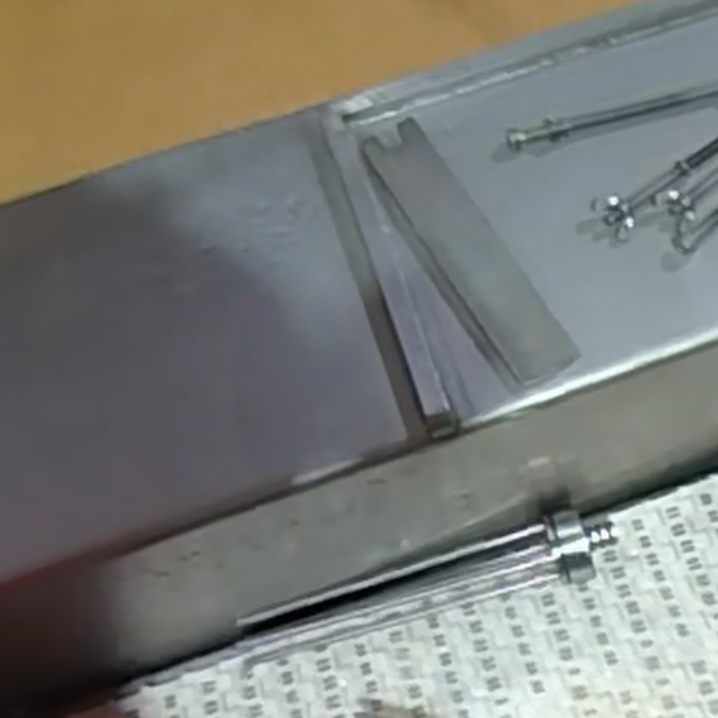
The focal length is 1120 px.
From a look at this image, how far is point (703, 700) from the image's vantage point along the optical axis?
554 millimetres

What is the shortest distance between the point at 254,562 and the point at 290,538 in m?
0.026

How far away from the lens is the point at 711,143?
49.6 cm

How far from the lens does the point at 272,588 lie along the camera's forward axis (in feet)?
1.885

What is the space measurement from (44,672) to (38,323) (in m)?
0.177

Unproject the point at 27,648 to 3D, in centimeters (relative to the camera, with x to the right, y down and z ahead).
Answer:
(-14.9, 13.0, 54.2)

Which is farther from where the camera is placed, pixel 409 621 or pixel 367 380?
pixel 409 621

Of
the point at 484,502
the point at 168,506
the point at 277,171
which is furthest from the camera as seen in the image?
the point at 484,502

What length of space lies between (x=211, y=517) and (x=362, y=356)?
91mm

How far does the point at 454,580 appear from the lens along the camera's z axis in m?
0.587

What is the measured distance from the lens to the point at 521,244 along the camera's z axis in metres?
0.497

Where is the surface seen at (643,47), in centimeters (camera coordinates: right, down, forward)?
(13.9, -15.2, 52.6)

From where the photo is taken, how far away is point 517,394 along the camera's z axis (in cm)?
46.7

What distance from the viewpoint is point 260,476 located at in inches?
18.56

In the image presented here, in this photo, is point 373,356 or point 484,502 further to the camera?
point 484,502

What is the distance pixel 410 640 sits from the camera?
1.933 ft

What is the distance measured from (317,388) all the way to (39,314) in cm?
13.3

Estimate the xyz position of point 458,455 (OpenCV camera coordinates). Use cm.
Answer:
(4.3, 4.1, 47.9)

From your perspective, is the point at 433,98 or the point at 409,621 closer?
the point at 433,98

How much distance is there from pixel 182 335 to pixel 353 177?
107 mm

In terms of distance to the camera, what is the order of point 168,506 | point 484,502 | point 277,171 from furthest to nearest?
point 484,502, point 277,171, point 168,506

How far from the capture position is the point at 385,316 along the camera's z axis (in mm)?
492

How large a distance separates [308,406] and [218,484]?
1.90 inches
